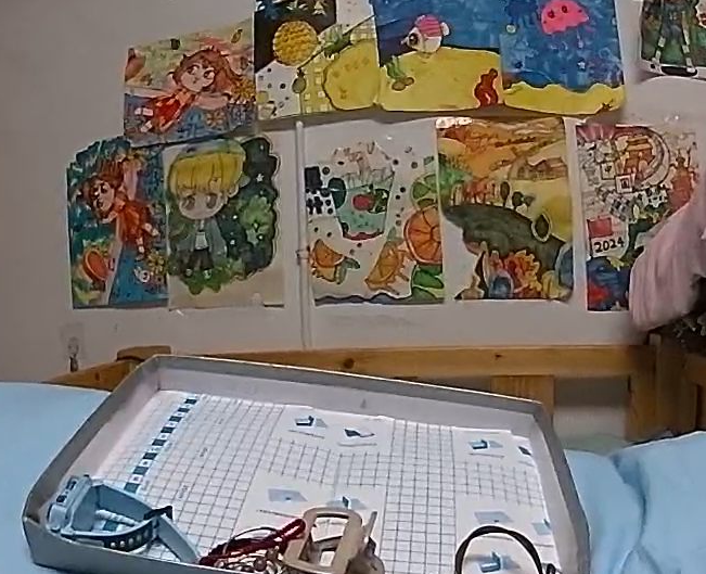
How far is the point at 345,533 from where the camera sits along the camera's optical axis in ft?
1.223

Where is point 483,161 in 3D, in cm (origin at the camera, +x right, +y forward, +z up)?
(25.2, 128.2, 25.1)

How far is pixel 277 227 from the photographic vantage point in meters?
1.347

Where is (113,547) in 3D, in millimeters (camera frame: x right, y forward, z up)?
(-147, 365, -154)

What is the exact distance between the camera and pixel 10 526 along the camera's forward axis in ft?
1.251

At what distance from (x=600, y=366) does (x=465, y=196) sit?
16.27 inches

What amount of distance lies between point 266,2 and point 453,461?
1161 millimetres

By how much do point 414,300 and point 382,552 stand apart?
3.029 ft

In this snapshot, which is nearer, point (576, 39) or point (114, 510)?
point (114, 510)

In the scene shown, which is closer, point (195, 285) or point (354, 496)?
point (354, 496)

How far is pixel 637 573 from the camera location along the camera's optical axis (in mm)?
352

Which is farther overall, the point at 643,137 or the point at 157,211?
the point at 157,211

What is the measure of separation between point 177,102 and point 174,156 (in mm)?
122

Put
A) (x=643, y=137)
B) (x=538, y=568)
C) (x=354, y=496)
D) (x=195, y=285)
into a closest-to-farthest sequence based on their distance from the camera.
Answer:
(x=538, y=568), (x=354, y=496), (x=643, y=137), (x=195, y=285)

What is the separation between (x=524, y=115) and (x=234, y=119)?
1.912 feet

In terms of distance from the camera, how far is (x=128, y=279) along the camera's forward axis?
4.596 ft

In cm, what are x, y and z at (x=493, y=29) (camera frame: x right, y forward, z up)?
(28.2, 127.4, 53.2)

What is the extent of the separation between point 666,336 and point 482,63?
63.4 centimetres

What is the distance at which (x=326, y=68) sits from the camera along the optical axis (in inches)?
52.23

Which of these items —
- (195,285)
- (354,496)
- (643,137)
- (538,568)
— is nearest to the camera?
(538,568)

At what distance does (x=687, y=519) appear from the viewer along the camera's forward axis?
0.397m

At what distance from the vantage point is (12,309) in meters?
1.456

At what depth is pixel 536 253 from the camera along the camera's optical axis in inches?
49.90
